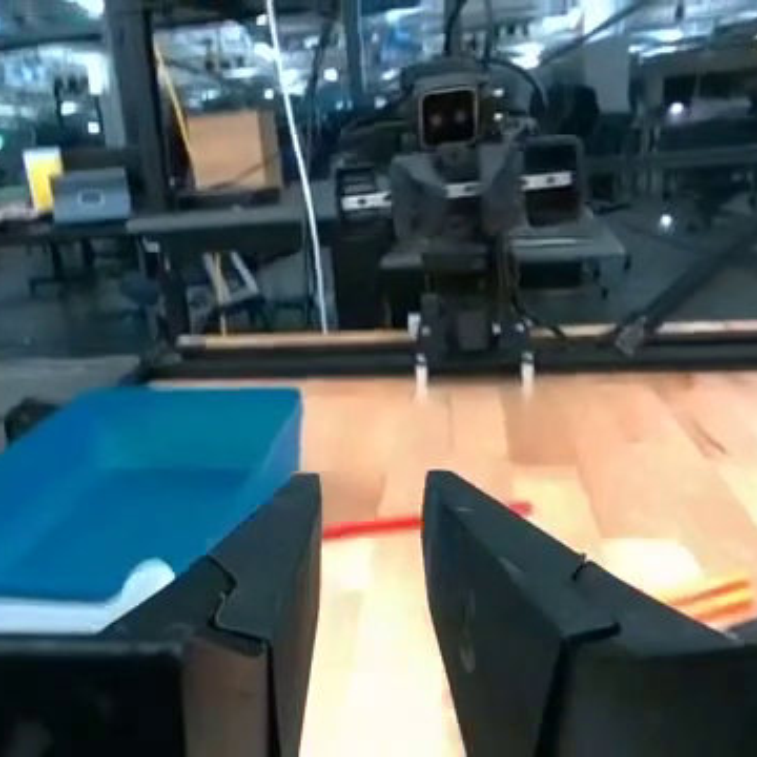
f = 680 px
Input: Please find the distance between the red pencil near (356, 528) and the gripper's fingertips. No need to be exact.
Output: 35 centimetres
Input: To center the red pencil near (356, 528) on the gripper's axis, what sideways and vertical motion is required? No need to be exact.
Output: right by 2 centimetres, down by 19 centimetres
